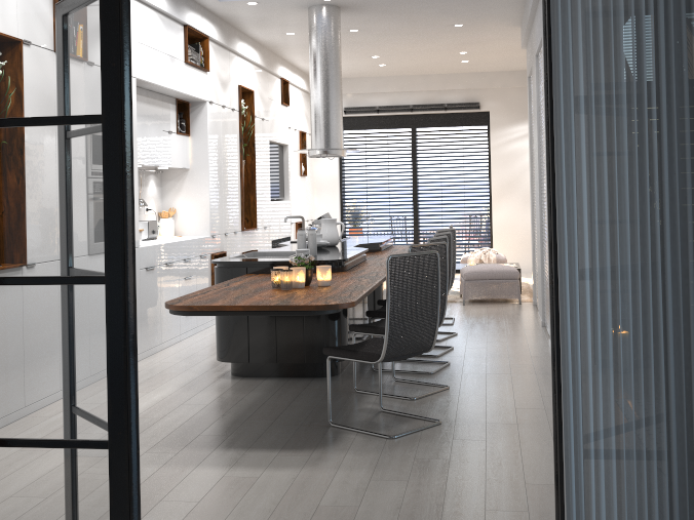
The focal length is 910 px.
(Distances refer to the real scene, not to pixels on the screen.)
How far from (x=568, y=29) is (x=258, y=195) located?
373 inches

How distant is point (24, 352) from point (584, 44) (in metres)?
1.98

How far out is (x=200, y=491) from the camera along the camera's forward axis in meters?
4.30

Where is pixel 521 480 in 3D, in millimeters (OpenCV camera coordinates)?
(812, 1025, 4347)

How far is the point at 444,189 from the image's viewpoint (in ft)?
50.5

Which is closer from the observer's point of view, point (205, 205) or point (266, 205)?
point (205, 205)

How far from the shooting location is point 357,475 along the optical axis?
4.48 metres

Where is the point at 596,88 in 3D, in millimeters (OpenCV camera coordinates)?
(668, -457, 2402)

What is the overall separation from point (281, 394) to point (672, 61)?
4.42 meters

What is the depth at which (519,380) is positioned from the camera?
21.7 ft

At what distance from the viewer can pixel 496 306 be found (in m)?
10.8

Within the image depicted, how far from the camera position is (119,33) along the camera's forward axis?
2835 millimetres

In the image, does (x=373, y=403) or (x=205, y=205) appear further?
(x=205, y=205)

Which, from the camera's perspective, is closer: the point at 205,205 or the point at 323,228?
the point at 323,228

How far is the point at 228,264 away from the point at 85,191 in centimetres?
383

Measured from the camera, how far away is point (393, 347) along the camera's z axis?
515 centimetres

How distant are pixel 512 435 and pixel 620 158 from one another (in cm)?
301

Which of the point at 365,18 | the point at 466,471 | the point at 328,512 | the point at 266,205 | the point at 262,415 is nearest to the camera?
the point at 328,512

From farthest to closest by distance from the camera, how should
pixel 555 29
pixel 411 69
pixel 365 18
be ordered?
pixel 411 69, pixel 365 18, pixel 555 29

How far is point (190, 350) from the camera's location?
324 inches

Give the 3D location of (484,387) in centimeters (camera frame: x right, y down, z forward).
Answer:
(95, 88, 639)

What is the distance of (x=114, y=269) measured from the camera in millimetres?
2894

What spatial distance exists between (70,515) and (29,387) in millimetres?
429
